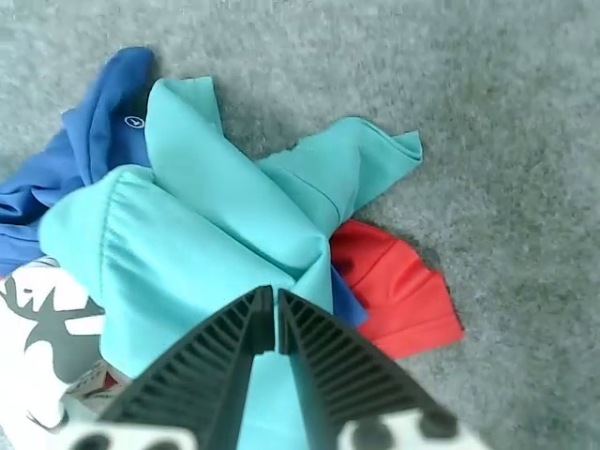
The depth of the teal shirt seen at <217, 216> is 0.182 meters.
The distance from the camera to the white printed shirt seen at <42, 328> comes out to 0.188 meters.
The distance separating the blue shirt seen at <95, 141> and the teal shirt seen at <217, 216> is roughly 0.105 meters.
The red shirt seen at <394, 286> sits 0.247 meters from the camera.
The estimated depth of the blue shirt seen at <95, 141> from the camera is 0.237 meters.
Between the spot at pixel <14, 71> and the spot at pixel <584, 65>, the one closer to the camera is the spot at pixel <584, 65>.
Measured from the camera, the spot at pixel <277, 25> is 0.277 meters away.
